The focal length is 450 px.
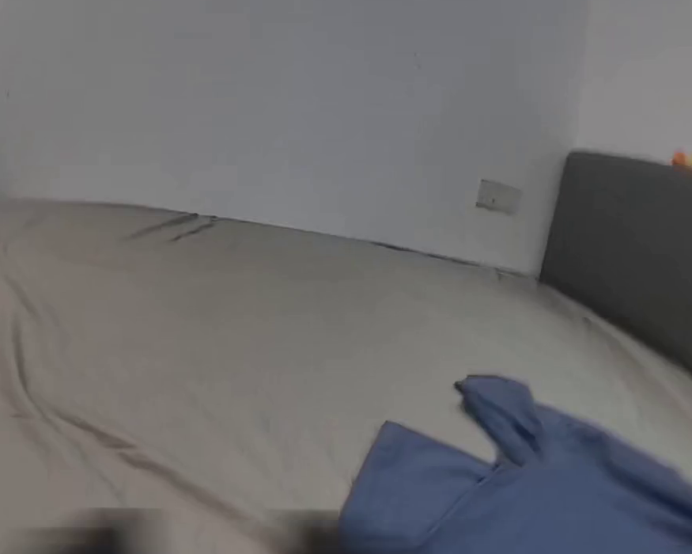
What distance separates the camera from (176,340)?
0.613 meters

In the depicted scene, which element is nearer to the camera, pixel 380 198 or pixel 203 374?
pixel 203 374

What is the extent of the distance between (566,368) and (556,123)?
105.9 centimetres

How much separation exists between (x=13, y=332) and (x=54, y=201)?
982mm

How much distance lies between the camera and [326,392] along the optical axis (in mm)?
582

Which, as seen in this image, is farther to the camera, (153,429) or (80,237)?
(80,237)

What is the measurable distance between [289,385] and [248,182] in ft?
3.204

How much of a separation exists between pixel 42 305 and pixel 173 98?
0.922 metres

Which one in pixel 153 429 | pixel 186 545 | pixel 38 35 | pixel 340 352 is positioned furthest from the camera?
pixel 38 35

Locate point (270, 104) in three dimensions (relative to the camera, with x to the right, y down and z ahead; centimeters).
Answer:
(-21.3, -55.1, 135.9)

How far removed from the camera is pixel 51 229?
989mm

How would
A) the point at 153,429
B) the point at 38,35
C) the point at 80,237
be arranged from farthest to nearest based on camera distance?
the point at 38,35 > the point at 80,237 > the point at 153,429

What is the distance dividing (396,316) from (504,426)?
389mm

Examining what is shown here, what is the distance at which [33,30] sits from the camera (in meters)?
1.101

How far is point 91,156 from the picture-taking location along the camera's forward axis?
4.181 ft

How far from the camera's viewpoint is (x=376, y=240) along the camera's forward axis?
61.33 inches

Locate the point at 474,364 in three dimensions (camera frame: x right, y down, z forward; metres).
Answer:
(0.237, 0.151, 0.800)

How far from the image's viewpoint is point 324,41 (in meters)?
1.337

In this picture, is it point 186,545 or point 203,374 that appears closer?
point 186,545

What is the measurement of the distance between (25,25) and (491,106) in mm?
1603

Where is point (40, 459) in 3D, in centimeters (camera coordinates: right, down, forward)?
(-26.9, 16.6, 31.6)

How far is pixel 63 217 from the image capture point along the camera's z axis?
44.30 inches

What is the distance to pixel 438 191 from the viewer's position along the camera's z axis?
155.3cm
